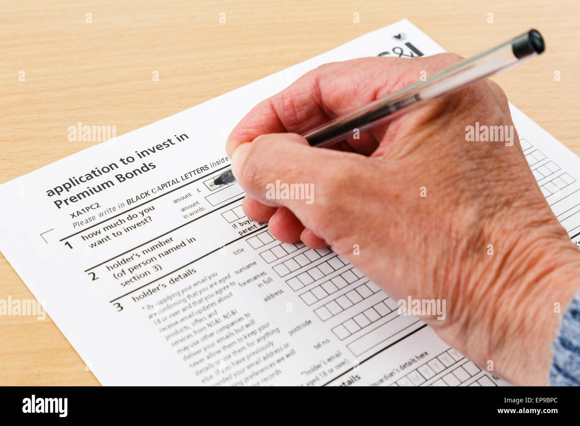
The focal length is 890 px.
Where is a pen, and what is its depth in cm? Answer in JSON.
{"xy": [421, 92], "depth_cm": 32.6}
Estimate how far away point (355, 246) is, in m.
0.330
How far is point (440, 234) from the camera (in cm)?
32.9
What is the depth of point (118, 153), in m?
0.405
